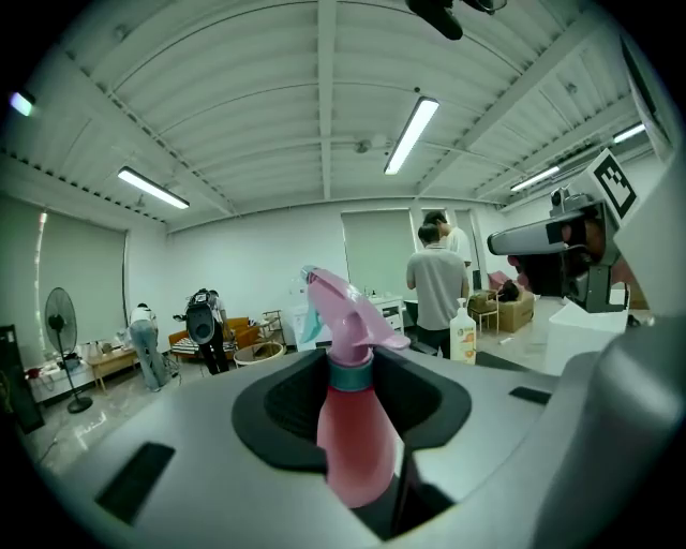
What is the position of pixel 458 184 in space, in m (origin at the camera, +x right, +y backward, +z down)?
(2.455, -2.824, -1.914)

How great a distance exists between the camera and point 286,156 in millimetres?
1734

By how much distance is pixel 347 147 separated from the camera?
1765 millimetres

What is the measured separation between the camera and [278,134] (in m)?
1.369

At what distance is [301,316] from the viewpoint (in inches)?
95.04

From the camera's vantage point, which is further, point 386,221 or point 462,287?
point 386,221

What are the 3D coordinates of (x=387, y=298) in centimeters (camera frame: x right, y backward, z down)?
(70.0, -259.0, 42.3)

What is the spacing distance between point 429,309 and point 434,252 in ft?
1.478

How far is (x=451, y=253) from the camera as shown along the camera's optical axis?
1136 millimetres

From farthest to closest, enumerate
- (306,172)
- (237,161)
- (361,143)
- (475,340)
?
(306,172) > (237,161) > (361,143) > (475,340)

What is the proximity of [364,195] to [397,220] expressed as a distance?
2.847 feet

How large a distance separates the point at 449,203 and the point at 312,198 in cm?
318.3

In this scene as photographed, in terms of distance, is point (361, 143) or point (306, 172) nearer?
point (361, 143)

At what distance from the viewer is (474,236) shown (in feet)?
11.523

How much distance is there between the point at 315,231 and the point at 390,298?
71.28 inches

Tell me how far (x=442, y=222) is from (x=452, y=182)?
232.2cm

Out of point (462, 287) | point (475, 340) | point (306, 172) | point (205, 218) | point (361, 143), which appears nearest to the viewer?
point (475, 340)

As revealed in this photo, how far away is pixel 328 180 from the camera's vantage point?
223.8 centimetres

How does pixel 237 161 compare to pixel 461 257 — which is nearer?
pixel 461 257

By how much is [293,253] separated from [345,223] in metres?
1.154

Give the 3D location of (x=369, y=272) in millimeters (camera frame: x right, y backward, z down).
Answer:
(463, -3043, -2)

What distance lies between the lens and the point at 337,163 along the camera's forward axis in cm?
207.7

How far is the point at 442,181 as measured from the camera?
2.730m
